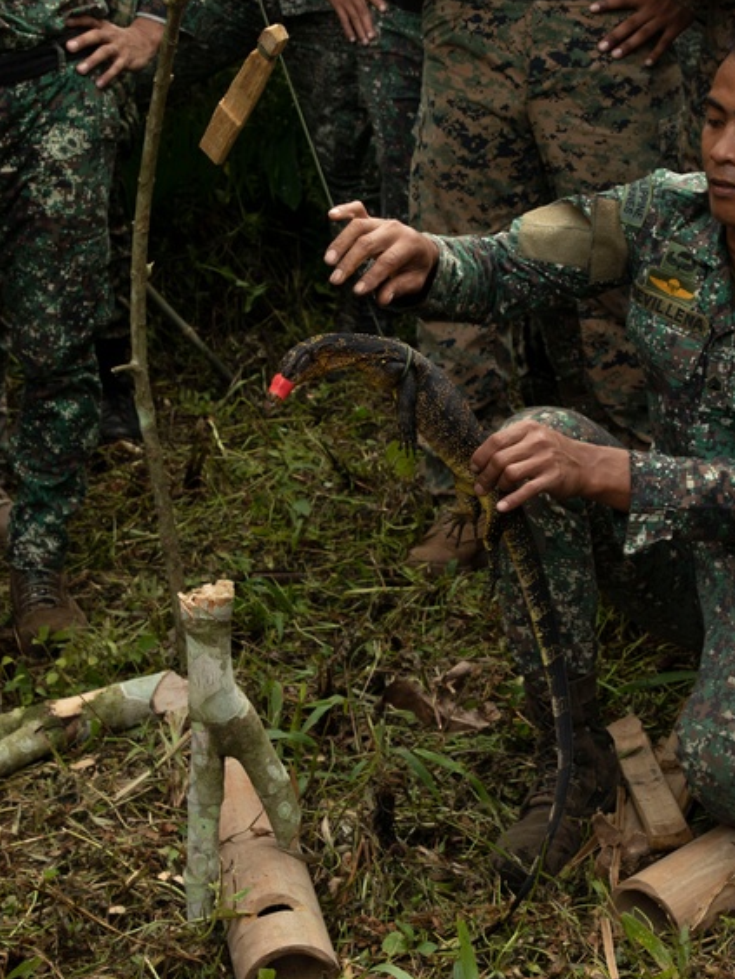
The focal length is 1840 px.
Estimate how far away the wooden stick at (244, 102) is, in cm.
323.8
